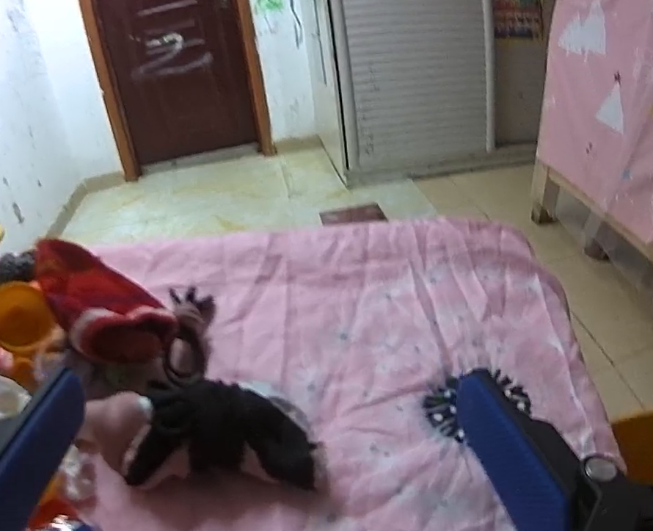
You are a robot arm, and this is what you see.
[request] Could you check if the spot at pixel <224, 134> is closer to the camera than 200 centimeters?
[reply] nope
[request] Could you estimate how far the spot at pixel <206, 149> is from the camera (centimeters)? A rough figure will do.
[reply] 256
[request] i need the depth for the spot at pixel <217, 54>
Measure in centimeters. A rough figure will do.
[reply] 228
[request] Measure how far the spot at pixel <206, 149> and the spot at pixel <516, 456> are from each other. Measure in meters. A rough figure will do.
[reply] 2.69
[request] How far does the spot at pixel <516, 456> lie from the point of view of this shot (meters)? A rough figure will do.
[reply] 0.08
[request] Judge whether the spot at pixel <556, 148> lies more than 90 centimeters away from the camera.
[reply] yep
